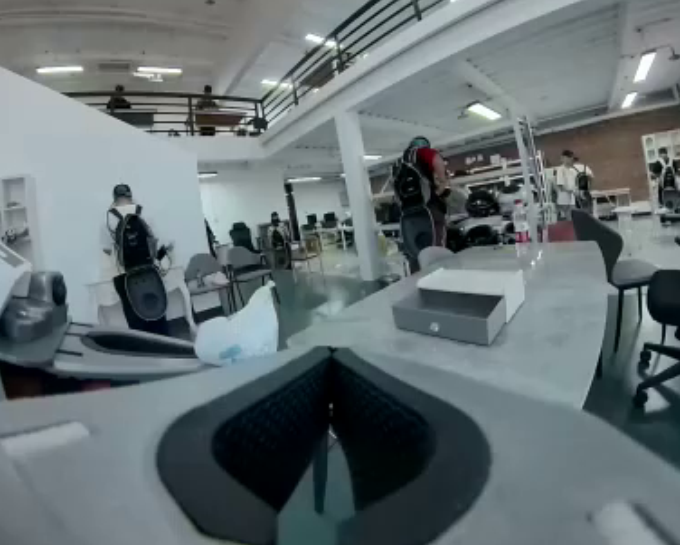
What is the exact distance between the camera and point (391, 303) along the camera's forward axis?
33.89 inches

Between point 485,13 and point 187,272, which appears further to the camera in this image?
point 187,272

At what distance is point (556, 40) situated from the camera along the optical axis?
1.893 meters

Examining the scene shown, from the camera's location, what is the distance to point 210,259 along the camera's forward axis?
10.147ft

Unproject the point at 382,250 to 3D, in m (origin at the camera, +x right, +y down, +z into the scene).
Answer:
(0.599, -0.297, 3.809)

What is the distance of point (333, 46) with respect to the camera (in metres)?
3.213

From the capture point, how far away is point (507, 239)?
2374 mm

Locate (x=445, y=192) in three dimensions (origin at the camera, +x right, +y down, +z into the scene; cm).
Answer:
(93.5, -67.4, 222.0)

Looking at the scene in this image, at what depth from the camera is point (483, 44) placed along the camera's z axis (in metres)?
1.800

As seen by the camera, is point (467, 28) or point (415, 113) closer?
point (467, 28)

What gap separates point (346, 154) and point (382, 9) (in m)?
1.997

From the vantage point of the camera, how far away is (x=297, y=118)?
397.4 cm

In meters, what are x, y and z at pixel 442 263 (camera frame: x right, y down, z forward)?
(0.461, -0.032, 1.196)

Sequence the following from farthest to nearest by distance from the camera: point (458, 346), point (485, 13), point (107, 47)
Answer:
point (107, 47) → point (485, 13) → point (458, 346)

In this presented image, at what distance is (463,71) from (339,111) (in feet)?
5.729

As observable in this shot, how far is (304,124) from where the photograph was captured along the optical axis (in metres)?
3.943

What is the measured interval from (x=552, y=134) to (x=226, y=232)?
6905 mm

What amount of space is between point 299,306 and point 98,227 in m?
2.332

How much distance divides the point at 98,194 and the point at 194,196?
3.802 feet

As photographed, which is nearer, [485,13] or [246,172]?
[485,13]

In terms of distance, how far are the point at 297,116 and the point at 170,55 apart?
3.827 metres

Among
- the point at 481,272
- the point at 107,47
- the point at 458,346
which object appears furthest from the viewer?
the point at 107,47

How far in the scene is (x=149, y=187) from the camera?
8.397 ft
